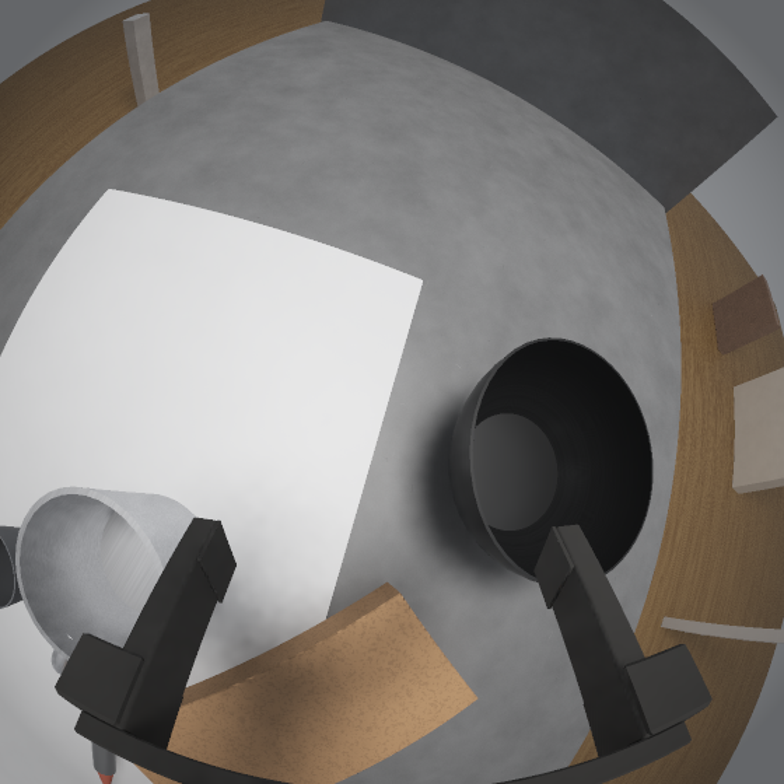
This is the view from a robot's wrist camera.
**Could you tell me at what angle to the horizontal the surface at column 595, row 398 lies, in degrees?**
Around 76 deg.

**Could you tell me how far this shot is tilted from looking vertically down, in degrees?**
Around 22 deg.

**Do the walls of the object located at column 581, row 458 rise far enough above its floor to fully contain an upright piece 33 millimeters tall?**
Yes.

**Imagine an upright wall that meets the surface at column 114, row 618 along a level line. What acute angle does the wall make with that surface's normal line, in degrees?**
Around 90 deg.

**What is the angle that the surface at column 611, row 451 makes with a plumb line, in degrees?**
Around 17 deg.

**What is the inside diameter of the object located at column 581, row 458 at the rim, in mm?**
Around 140 millimeters.

